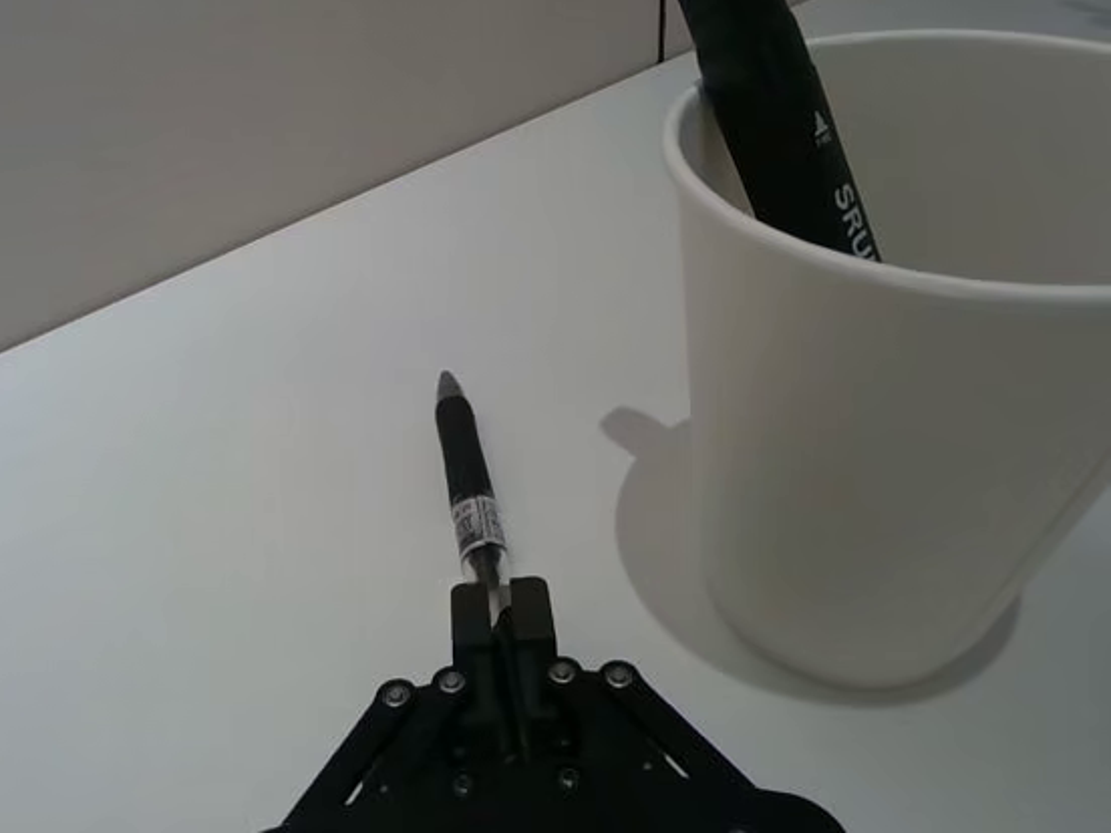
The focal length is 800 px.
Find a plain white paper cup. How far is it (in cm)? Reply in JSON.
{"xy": [868, 471], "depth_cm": 12.2}
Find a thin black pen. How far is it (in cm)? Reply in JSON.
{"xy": [467, 479], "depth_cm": 22.4}
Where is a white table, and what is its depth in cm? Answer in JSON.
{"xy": [123, 634], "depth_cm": 21.2}
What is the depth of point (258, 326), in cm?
30.7
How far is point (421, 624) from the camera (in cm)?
20.8
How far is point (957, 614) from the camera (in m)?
0.148
